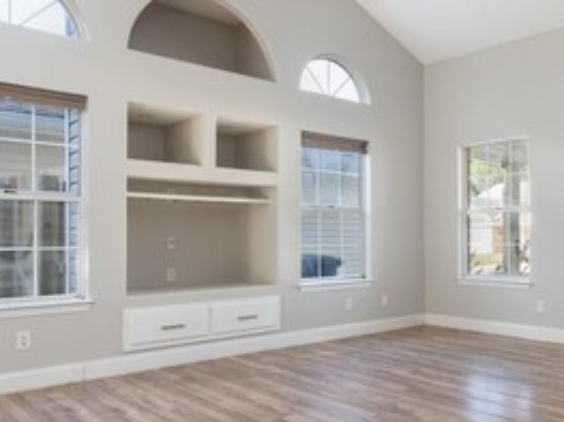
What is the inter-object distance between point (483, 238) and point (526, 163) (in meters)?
1.00

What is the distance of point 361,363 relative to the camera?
16.2 ft

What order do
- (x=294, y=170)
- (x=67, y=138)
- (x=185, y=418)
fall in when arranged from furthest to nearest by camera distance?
(x=294, y=170) > (x=67, y=138) > (x=185, y=418)

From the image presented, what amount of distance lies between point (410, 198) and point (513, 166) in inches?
51.5

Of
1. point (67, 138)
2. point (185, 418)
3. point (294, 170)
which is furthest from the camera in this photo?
point (294, 170)

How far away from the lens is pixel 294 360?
16.9 feet

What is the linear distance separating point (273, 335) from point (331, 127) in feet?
7.38

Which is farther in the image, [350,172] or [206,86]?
[350,172]

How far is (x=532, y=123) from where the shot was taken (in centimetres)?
584

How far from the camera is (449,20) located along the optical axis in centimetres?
619

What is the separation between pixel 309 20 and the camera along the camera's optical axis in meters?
6.23

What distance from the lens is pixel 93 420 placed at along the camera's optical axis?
375 centimetres

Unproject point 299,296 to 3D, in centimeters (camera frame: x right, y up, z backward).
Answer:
(22, -89, -596)

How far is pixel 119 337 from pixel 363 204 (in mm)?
2965

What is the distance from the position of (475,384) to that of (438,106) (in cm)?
387

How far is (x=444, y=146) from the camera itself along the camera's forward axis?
6.79m

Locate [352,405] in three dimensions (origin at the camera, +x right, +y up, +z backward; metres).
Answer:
(0.48, -1.28, -3.70)

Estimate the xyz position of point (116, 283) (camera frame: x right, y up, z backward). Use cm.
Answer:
(-126, -61, -500)

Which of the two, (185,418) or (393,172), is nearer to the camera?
(185,418)

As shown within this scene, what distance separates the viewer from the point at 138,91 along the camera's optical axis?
5.16 meters

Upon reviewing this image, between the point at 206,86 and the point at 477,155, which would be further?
the point at 477,155

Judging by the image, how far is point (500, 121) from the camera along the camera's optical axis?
20.2 ft

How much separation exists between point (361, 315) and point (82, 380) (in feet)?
9.48
